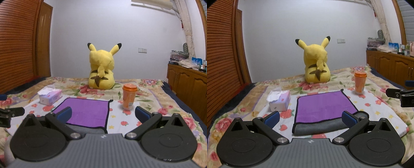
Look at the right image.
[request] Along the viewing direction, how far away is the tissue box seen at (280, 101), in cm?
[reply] 47.4cm
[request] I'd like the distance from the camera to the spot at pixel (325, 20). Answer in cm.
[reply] 151.0cm
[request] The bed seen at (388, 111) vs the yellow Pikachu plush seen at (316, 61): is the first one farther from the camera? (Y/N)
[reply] N
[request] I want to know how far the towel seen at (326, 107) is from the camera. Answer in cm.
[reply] 48.0cm
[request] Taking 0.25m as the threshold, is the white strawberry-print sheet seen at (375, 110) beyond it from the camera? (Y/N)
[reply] Y
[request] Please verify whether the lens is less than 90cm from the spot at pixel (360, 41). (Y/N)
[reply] N
